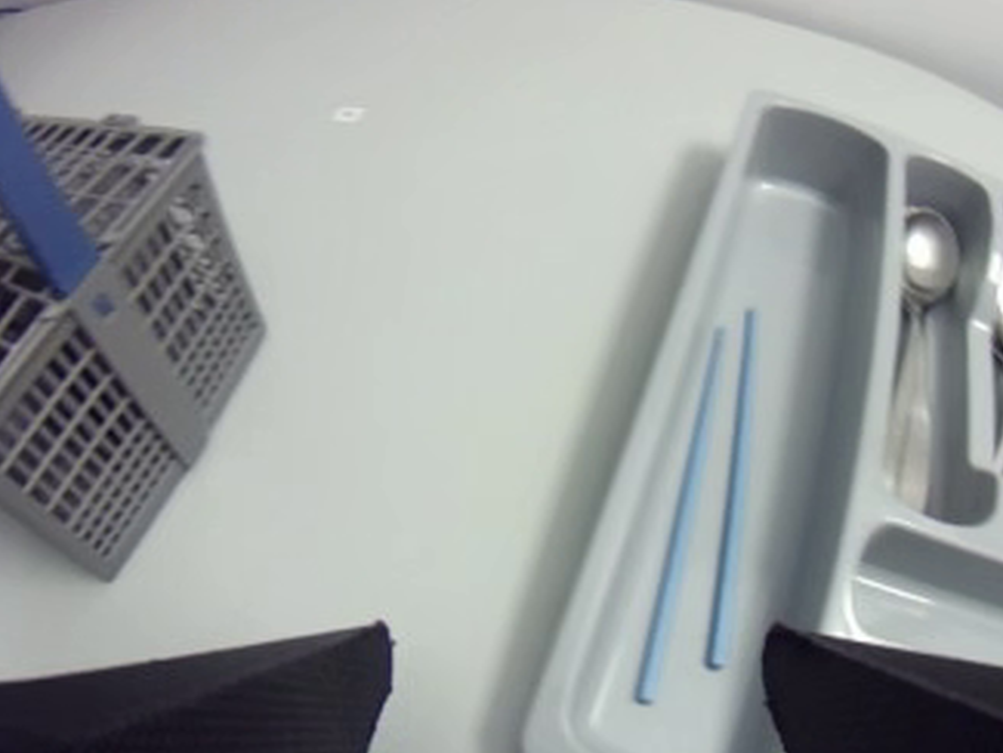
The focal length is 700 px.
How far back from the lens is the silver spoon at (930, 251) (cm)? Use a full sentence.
Along the camera's viewing axis, the silver spoon at (930, 251) is 34.6 centimeters out.
